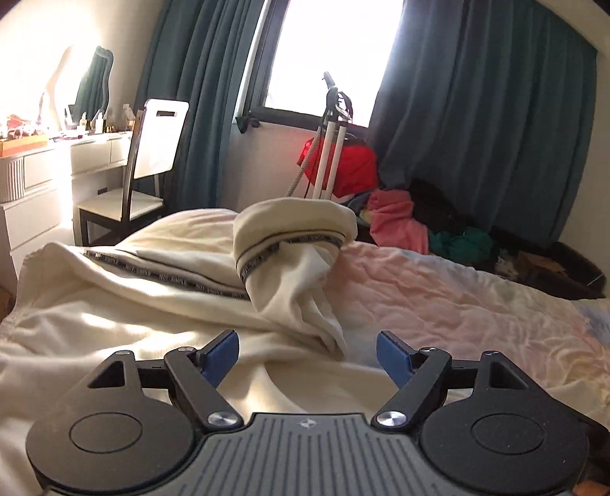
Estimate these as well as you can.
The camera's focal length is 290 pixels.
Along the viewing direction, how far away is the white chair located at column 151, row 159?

1142 millimetres

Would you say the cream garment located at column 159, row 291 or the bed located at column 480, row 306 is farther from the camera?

The bed

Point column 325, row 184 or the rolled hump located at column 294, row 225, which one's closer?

The rolled hump located at column 294, row 225

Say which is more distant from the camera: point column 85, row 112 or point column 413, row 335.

Point column 85, row 112

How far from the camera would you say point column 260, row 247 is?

364 millimetres

